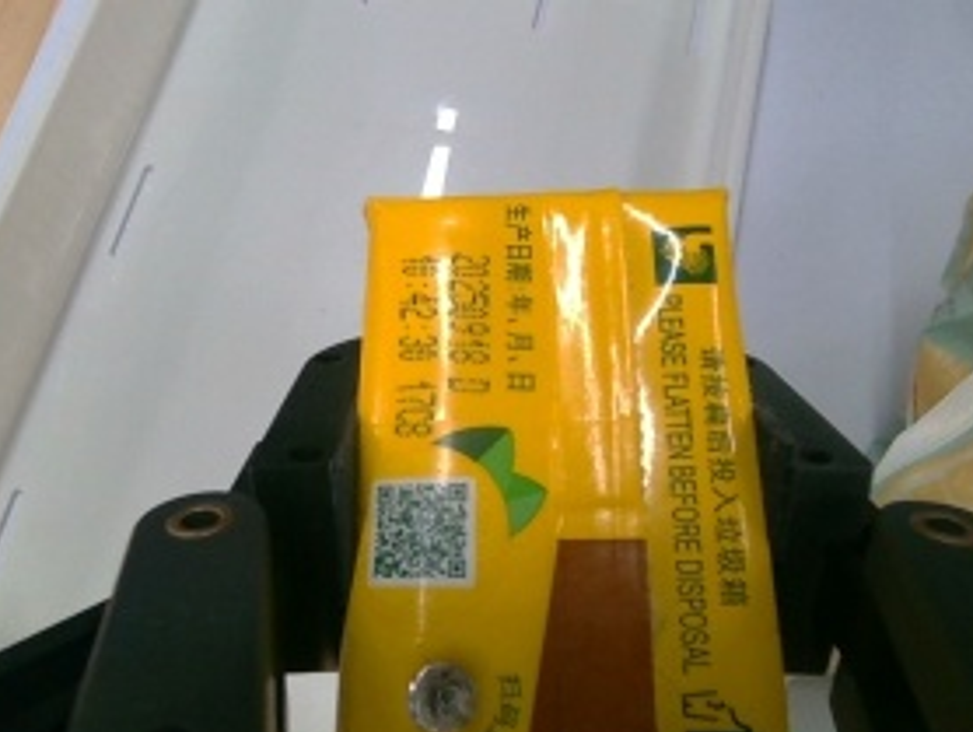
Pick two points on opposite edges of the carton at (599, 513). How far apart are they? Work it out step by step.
True span ≈ 4.6 cm
Edge pixels: (358, 520), (760, 509)
Span in the image = sqrt((760 - 358)^2 + (520 - 509)^2) = 402 px
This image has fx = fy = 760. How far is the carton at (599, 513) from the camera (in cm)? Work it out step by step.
Distance = focal length * true span / span in the image = 760 * 4.6 / 402 = 8.7 cm
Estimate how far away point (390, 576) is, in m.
0.085
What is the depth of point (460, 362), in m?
0.093
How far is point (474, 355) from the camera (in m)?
0.093
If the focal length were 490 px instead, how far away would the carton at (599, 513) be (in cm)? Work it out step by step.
Distance = focal length * true span / span in the image = 490 * 4.6 / 402 = 5.6 cm
